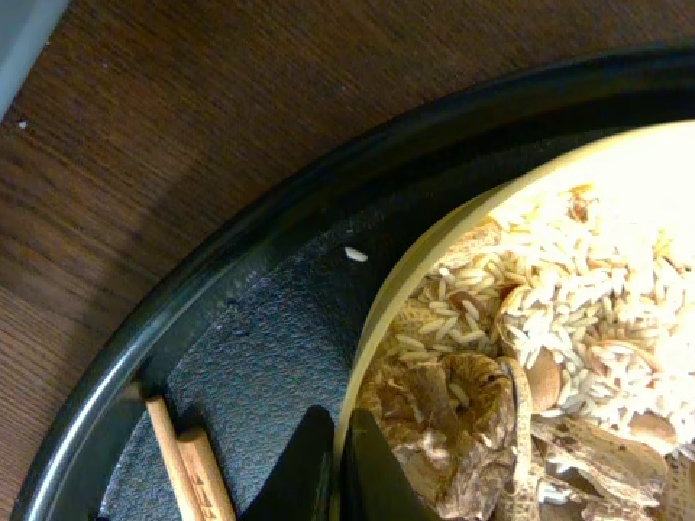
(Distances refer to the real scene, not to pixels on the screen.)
How far does pixel [249, 172] sit from pixel [558, 326]? 80 mm
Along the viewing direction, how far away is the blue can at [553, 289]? No blue can visible
Give me the depth of the round black tray at [239, 333]. 121 mm
Tell me the distance between the camera and pixel [452, 350]. 105 mm
